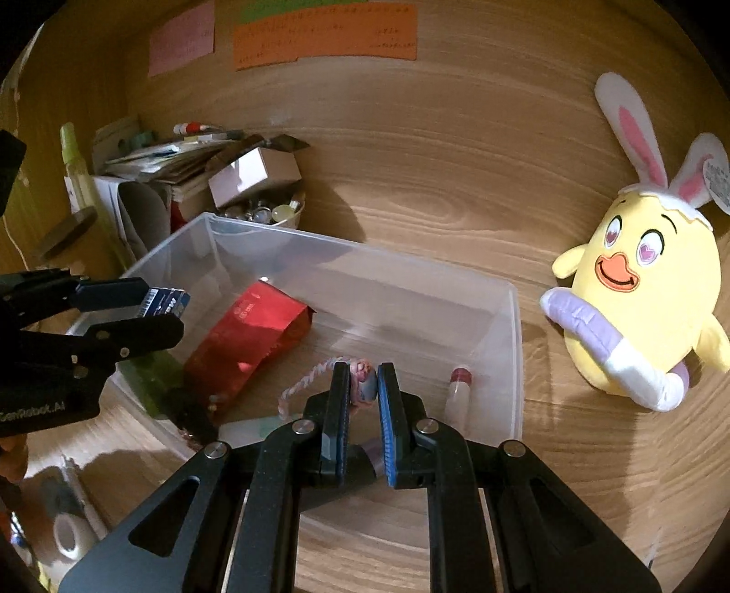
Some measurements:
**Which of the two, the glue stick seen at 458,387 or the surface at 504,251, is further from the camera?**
the surface at 504,251

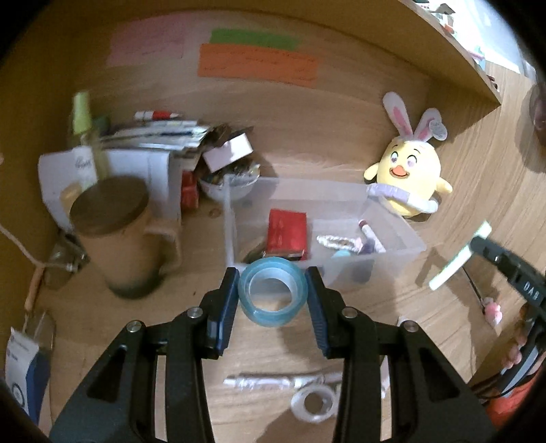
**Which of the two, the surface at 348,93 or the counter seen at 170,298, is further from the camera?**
the surface at 348,93

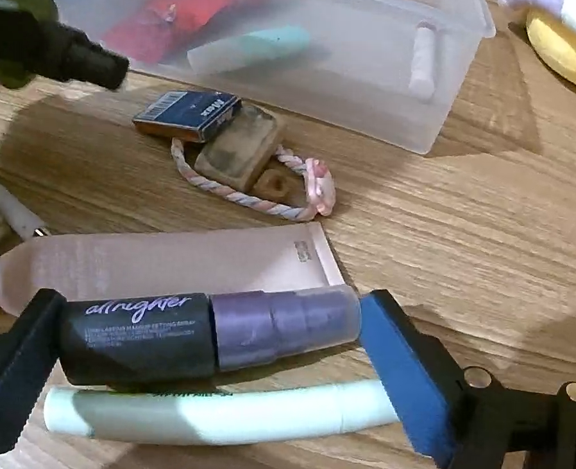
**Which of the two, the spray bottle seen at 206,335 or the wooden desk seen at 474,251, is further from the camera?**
the wooden desk

